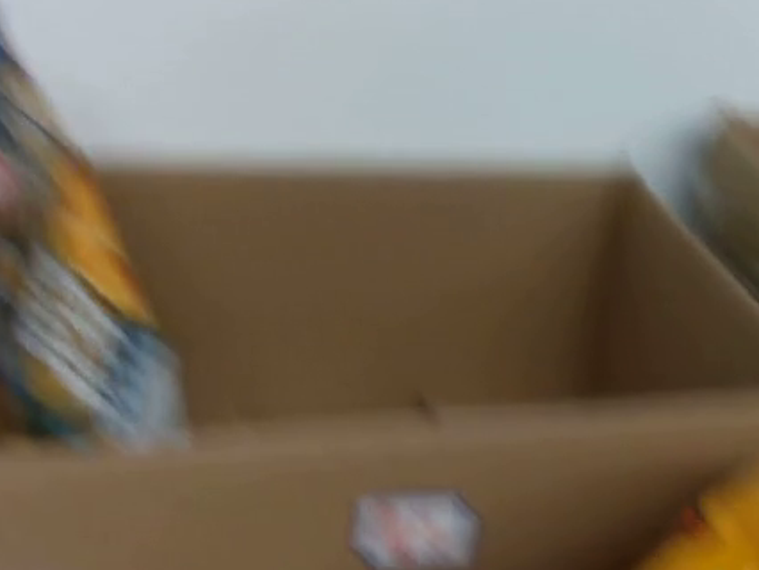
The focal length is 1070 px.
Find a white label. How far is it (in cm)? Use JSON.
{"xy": [405, 533], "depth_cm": 35.3}
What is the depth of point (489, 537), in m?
0.36
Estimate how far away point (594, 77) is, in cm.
53.4
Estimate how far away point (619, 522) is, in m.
0.37
